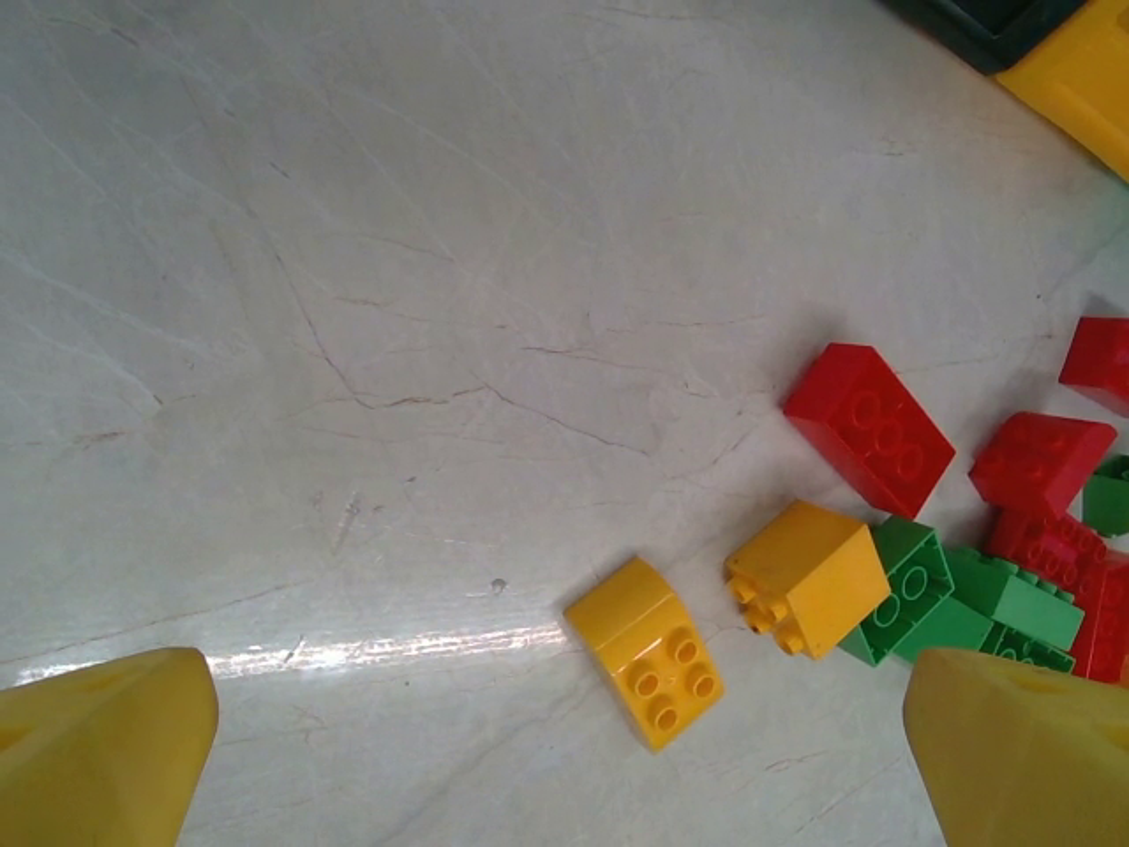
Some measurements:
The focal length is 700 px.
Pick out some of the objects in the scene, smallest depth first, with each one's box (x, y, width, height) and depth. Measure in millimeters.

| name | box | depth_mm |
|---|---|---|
| yellow toy brick | [564, 558, 159, 194] | 213 |
| yellow toy brick | [997, 0, 132, 180] | 222 |
| yellow toy brick | [725, 501, 166, 157] | 222 |
| red toy brick | [783, 342, 171, 177] | 229 |
| green toy brick | [840, 515, 113, 150] | 262 |
| green toy brick | [947, 549, 136, 100] | 271 |
| red toy brick | [970, 411, 147, 106] | 278 |
| red toy brick | [1058, 316, 71, 100] | 302 |
| red toy brick | [984, 510, 124, 83] | 303 |
| red toy brick | [1071, 552, 58, 131] | 326 |
| green toy brick | [1083, 455, 46, 83] | 334 |

